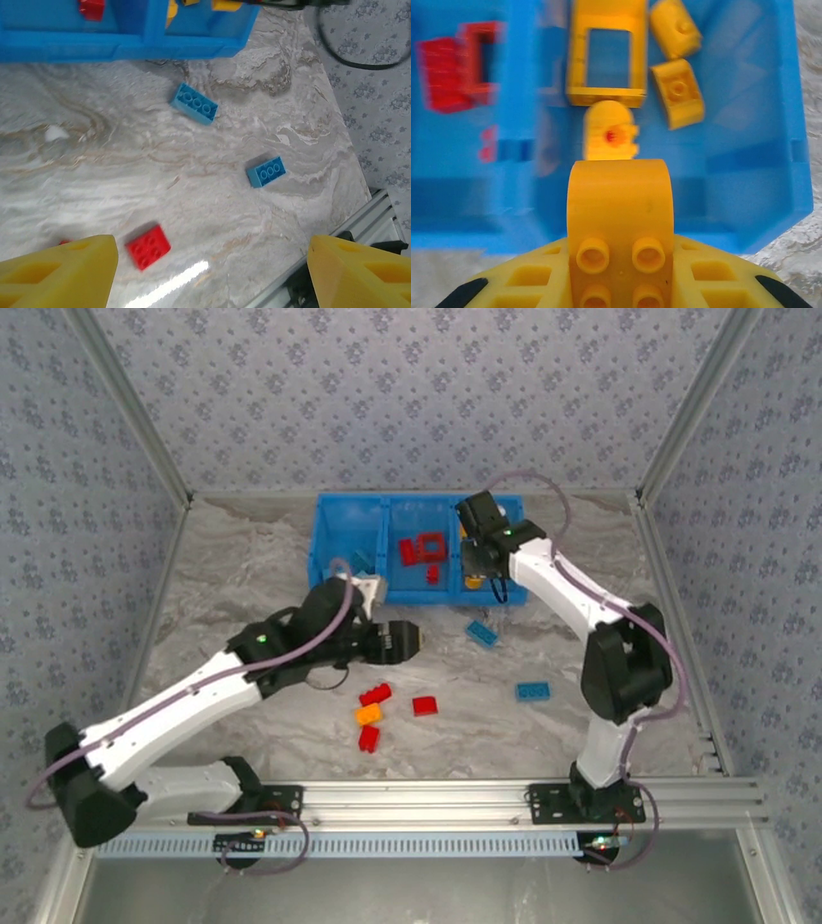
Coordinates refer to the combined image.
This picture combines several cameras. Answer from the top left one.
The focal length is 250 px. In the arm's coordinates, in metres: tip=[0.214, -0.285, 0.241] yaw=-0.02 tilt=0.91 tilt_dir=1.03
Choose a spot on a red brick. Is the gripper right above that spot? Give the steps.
Red brick: pixel (149, 246)
Spot straight below the gripper: (101, 237)
Offset right in the picture ≈ 0.048 m
Offset up in the picture ≈ -0.008 m
Picture right, in the arm's axes = (cos(yaw), sin(yaw)) = (cos(-0.02), sin(-0.02)) = (1.000, -0.020)
Picture up, in the arm's axes = (-sin(yaw), cos(yaw)) = (0.020, 1.000)
Move = offset right × picture right + offset up × picture up = 0.048 × (1.000, -0.020) + (-0.008) × (0.020, 1.000) = (0.048, -0.009) m
New position = tip + move = (0.214, -0.285) + (0.048, -0.009) = (0.262, -0.294) m
Distance to move = √(0.048² + (-0.009)²) = 0.049 m
Lined up (within 0.02 m)? 0.049 ≥ 0.02, so no
